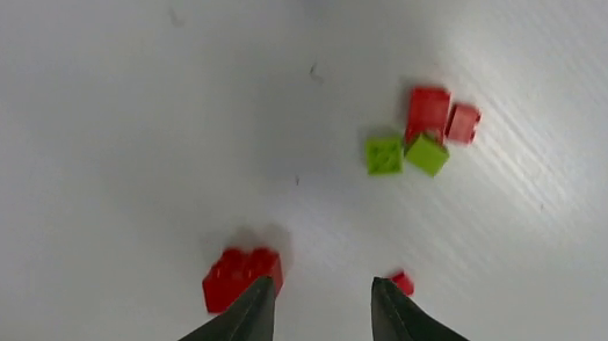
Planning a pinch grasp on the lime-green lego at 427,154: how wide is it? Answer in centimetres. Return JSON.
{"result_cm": 1.6}
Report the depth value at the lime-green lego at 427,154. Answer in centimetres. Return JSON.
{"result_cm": 19.7}
